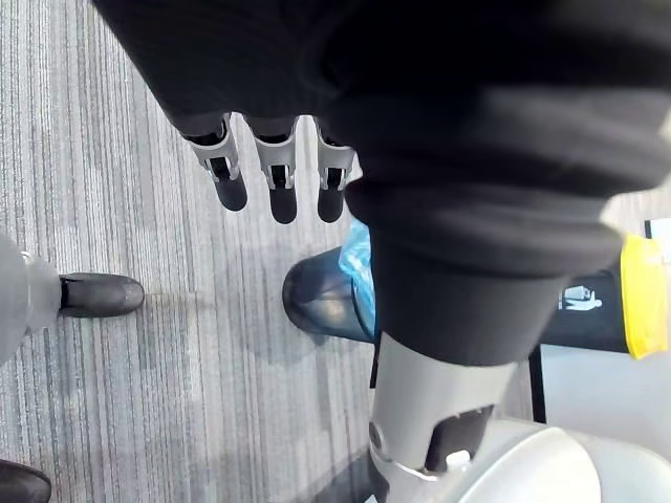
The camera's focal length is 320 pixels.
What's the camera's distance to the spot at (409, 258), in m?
0.060 meters.
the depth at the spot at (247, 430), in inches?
23.4 inches.
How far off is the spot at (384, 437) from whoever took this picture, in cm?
8.3 centimeters.
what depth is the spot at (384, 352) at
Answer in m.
0.077 meters.
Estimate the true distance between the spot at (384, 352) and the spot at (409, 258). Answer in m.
0.028 meters.
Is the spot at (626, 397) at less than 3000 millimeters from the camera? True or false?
True.
